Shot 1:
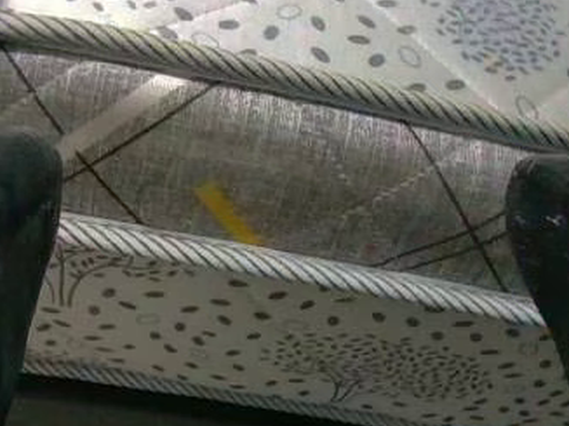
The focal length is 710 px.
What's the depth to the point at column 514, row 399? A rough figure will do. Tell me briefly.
Around 36 centimetres.
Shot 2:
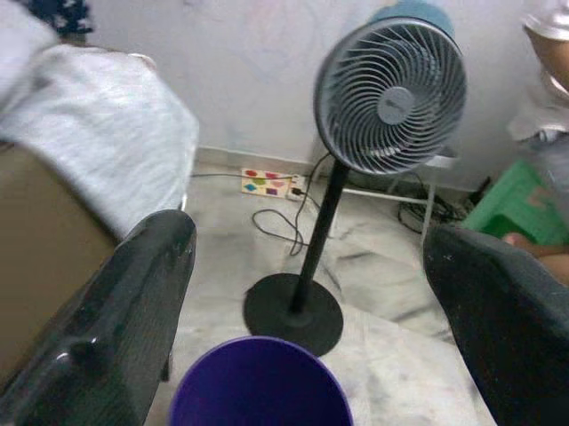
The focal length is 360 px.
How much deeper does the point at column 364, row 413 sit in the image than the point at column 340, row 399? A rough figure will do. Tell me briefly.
Approximately 28 centimetres.
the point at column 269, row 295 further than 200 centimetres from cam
no
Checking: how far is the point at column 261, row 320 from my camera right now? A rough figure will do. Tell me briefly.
It's 99 centimetres away.
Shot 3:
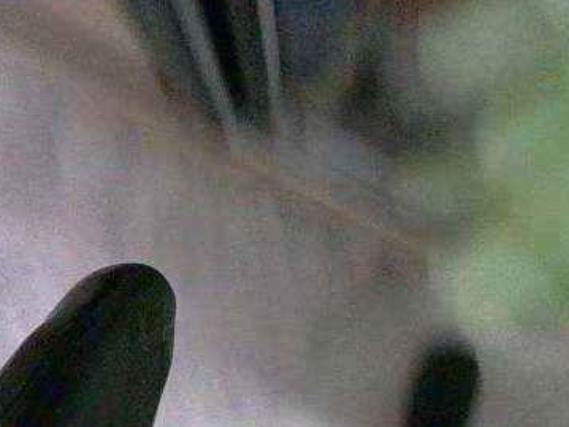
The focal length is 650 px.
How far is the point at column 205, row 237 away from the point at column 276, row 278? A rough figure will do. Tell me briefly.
Approximately 8 centimetres.
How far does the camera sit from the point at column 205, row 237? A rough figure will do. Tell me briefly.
66 centimetres.
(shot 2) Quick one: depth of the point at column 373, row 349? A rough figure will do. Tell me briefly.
Maybe 103 centimetres.
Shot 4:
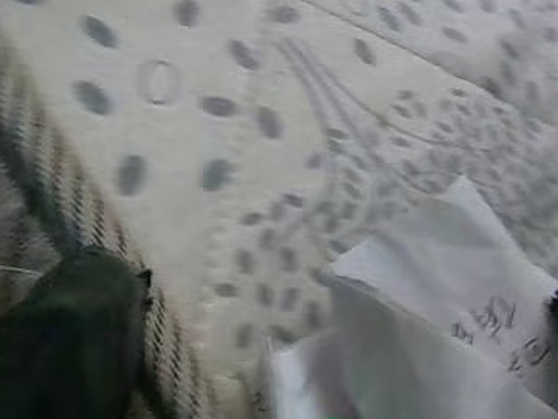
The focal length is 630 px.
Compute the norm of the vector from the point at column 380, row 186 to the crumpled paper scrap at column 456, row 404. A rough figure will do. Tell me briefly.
It's about 7 centimetres.
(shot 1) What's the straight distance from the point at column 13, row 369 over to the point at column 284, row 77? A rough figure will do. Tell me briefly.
Best guess: 18 centimetres.
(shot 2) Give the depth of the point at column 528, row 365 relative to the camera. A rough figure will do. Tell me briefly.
It's roughly 6 centimetres from the lens.
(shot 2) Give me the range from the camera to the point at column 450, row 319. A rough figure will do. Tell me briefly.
Approximately 9 centimetres.
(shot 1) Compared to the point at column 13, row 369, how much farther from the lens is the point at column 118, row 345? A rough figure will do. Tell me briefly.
Just about 25 centimetres.
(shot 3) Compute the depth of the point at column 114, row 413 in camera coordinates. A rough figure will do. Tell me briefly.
The depth is 8 centimetres.
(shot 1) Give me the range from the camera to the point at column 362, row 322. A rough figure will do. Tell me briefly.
Around 31 centimetres.
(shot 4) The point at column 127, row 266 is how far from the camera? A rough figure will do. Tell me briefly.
Estimated at 10 centimetres.
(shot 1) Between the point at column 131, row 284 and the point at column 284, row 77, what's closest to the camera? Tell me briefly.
The point at column 284, row 77.
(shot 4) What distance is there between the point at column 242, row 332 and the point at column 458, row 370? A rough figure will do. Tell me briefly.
Close to 4 centimetres.
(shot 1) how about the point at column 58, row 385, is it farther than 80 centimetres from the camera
no
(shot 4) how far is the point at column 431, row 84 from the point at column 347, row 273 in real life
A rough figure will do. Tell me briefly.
Looks like 9 centimetres.
